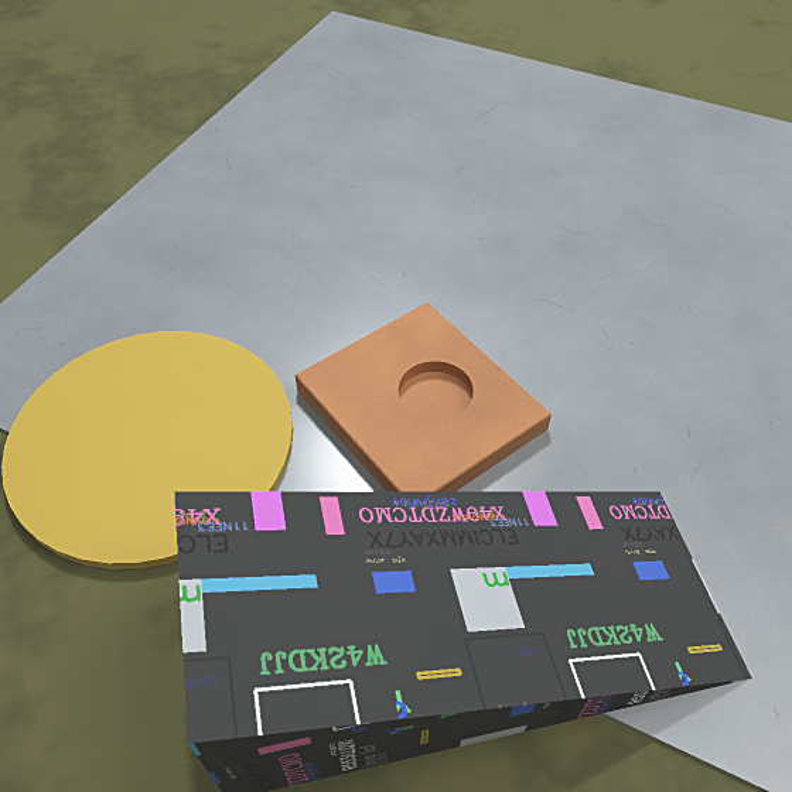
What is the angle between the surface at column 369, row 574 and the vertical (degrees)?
71°

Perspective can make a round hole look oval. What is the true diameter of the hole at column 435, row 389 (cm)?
2.7 cm

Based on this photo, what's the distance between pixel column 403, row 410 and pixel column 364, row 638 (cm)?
10.0 cm

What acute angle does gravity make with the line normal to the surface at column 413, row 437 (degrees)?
0°

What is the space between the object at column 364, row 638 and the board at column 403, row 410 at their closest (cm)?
0.7 cm

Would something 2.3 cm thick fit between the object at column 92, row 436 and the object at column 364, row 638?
no

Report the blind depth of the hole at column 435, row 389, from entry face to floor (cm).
0.6 cm

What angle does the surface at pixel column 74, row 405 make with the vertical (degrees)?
90°

